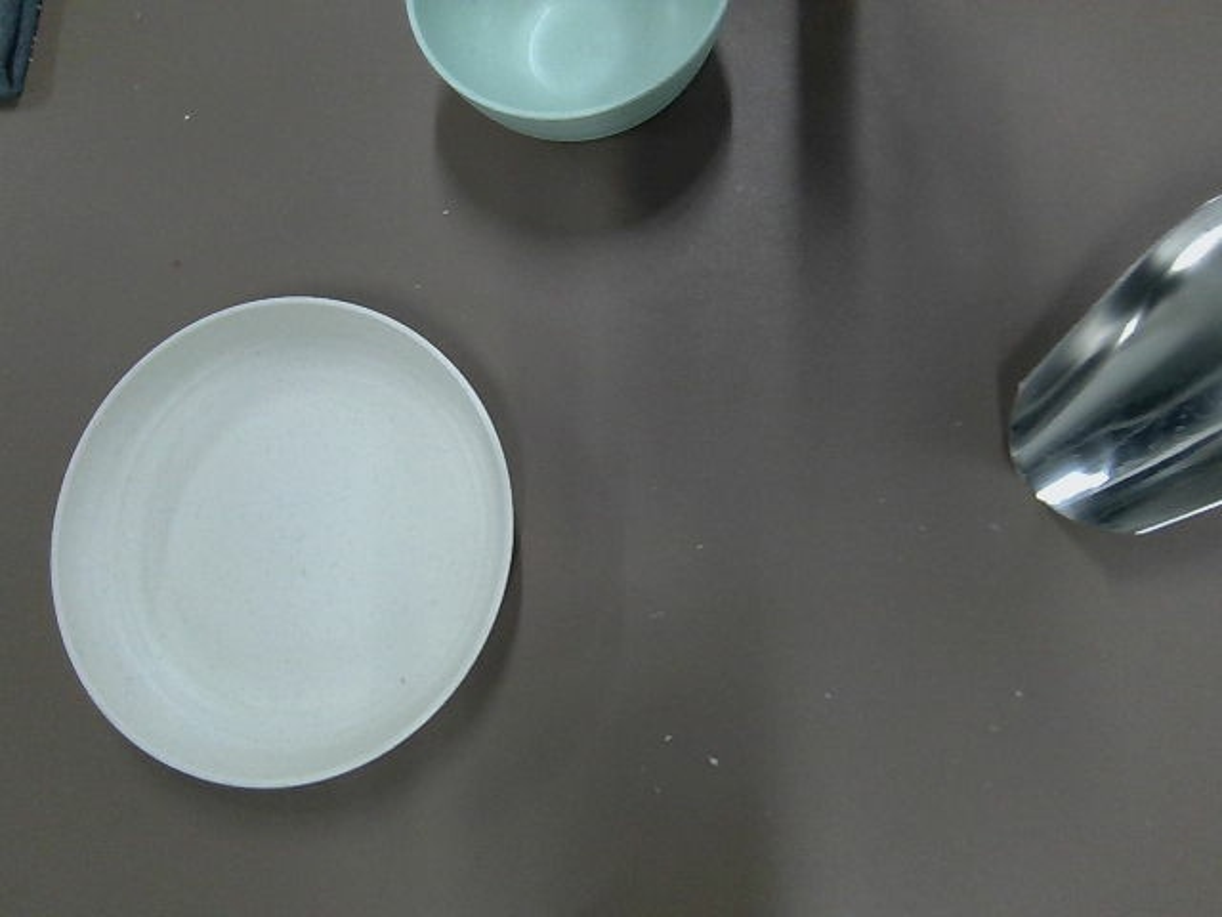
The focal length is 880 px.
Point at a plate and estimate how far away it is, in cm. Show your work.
Pixel: (281, 543)
Endpoints: (170, 765), (392, 319)
Apparent size = √((392 - 170)² + (765 - 319)²) = 498 px
Actual size ≈ 20.1 cm
Depth = focal length × actual size / apparent size = 880 × 20.1 / 498 = 35.5 cm
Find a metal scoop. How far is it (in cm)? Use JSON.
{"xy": [1117, 415], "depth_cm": 32.2}
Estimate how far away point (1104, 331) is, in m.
0.325
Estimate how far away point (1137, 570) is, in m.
0.334
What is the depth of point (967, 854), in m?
0.325
